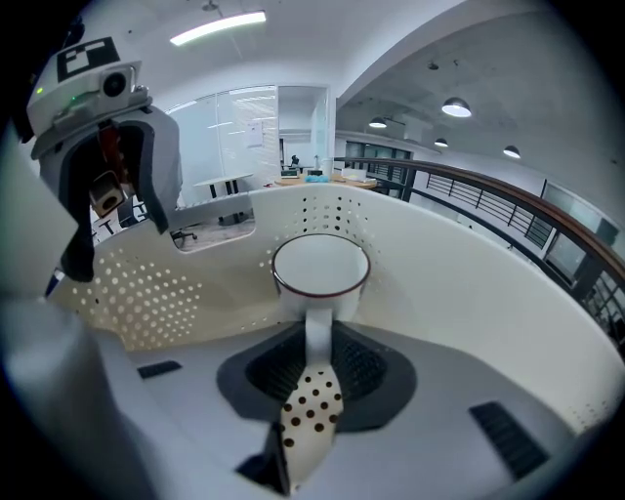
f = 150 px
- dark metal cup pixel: no dark metal cup visible
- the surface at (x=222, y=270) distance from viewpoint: 11 centimeters
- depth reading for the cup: 12 centimeters
